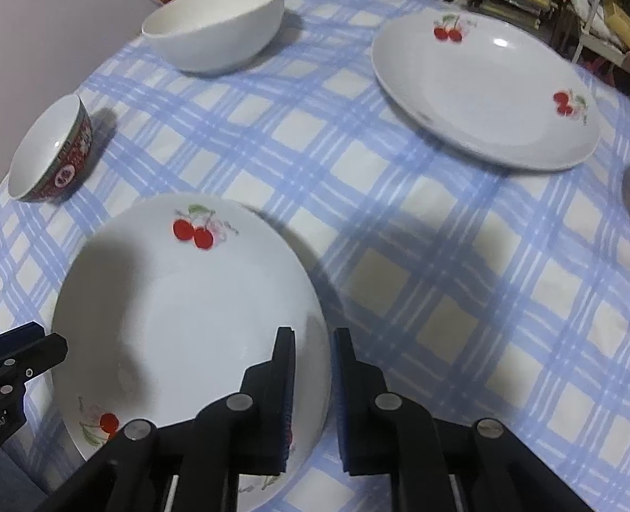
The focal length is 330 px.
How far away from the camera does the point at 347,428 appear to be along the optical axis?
7.3cm

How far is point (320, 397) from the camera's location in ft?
0.42

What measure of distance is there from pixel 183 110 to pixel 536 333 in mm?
306

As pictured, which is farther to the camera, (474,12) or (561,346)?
(474,12)

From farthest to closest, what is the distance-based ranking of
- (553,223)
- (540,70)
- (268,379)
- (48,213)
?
(48,213)
(540,70)
(553,223)
(268,379)

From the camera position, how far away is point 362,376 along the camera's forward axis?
90 mm

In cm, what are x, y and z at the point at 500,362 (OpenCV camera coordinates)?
(9.9, 5.7, 15.2)

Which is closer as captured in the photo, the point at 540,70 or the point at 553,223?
the point at 553,223

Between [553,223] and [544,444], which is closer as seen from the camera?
[544,444]

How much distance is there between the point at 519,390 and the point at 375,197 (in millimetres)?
140

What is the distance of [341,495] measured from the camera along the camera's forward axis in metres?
0.14

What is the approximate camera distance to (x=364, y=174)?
0.20 m

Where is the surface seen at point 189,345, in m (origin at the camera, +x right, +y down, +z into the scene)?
(-0.074, 0.053, 0.182)

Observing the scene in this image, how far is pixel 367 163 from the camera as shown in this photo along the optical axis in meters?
0.20

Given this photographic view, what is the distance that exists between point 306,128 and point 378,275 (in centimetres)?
11.1

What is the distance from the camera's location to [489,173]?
0.619 ft

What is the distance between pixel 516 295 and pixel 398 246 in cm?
7.5

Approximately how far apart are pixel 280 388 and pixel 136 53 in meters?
0.44

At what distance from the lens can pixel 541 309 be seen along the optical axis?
0.512ft

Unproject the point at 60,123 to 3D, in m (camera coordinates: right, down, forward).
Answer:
(-0.263, -0.136, 0.249)

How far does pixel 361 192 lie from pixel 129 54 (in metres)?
0.39

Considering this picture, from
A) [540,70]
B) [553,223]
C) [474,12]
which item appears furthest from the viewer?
[474,12]

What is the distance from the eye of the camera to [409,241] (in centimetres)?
18.1
